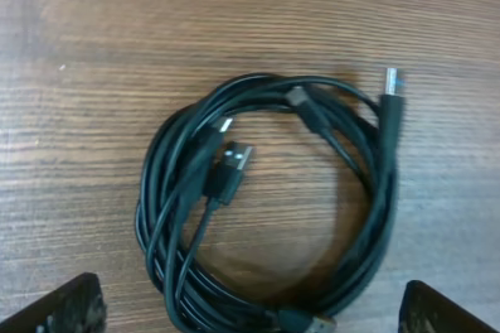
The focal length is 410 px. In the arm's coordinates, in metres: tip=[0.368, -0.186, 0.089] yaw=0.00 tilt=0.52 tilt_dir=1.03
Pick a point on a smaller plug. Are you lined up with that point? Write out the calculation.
Smaller plug: pixel (224, 178)
Where the gripper would land: (198, 227)
Error right in the image ≈ 0.011 m
Error up in the image ≈ 0.022 m
Image right, in the arm's axes = (cos(yaw), sin(yaw)) = (cos(0.00), sin(0.00)) = (1.000, 0.000)
Image up, in the arm's axes = (-sin(yaw), cos(yaw)) = (0.000, 1.000)
Move = error right × image right + error up × image up = 0.011 × (1.000, 0.000) + 0.022 × (0.000, 1.000) = (0.011, 0.022) m
New position = tip + move = (0.368, -0.186) + (0.011, 0.022) = (0.379, -0.164) m
Distance to move = √(0.011² + 0.022²) = 0.025 m
Lined up (within 0.02 m)? 0.025 ≥ 0.02, so no
